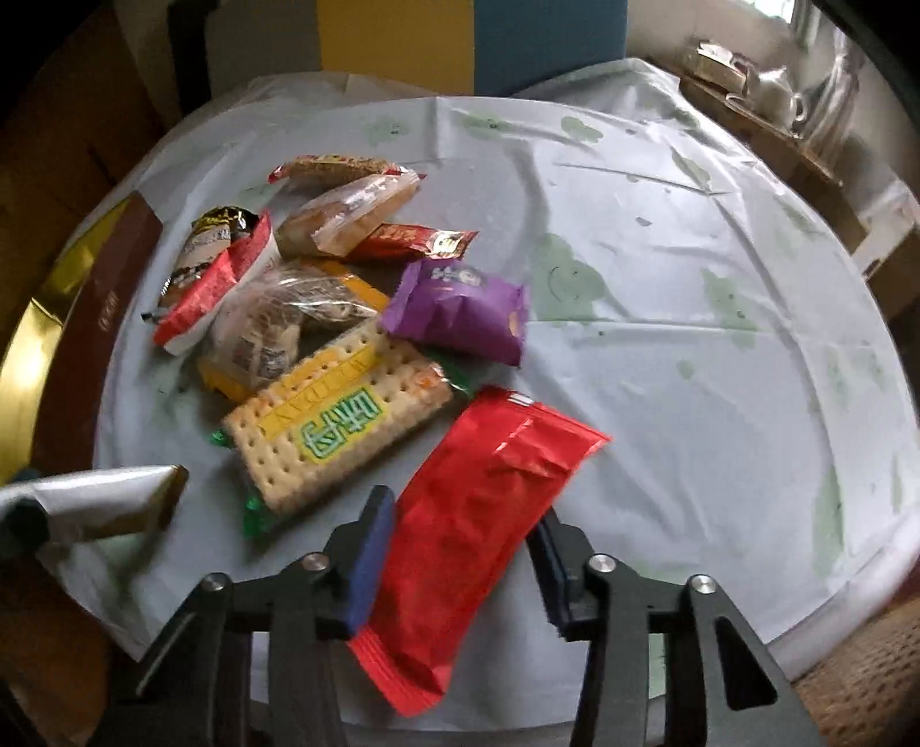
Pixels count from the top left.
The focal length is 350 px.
- If the cracker pack and the red packet seen at (483, 518) were packed into a tray keeping their left-to-right order from the photo, which end would the cracker pack go in, right or left?
- Left
- If the cracker pack were packed so it is in the same image column as the red packet seen at (483, 518), would that mean pushing it left?
- No
